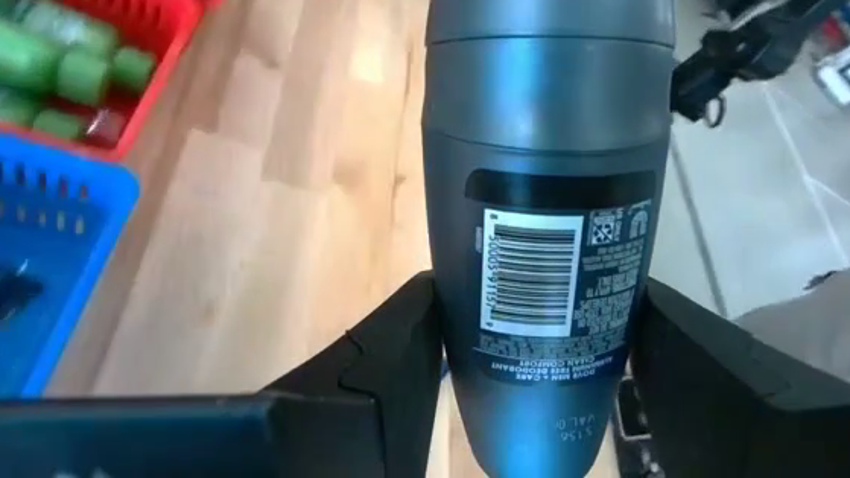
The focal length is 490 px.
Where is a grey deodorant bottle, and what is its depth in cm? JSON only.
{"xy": [548, 159], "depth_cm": 7.3}
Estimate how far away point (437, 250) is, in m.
0.089
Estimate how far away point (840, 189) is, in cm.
395.7
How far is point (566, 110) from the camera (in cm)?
7.1
